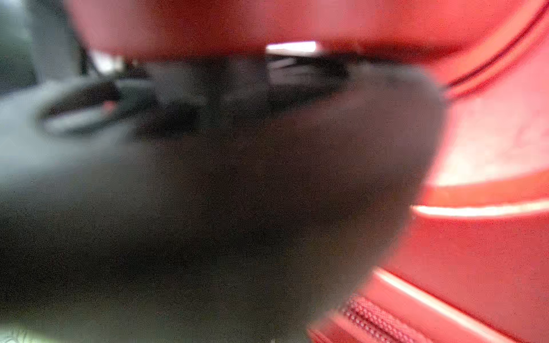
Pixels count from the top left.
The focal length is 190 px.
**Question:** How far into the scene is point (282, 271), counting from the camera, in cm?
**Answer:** 5.6 cm

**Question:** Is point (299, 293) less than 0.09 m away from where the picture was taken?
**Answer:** yes

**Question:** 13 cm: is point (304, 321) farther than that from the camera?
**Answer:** no

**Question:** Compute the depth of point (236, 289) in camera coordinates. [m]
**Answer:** 0.053 m

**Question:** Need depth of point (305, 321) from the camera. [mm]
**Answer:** 63 mm

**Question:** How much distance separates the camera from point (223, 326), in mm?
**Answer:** 54 mm

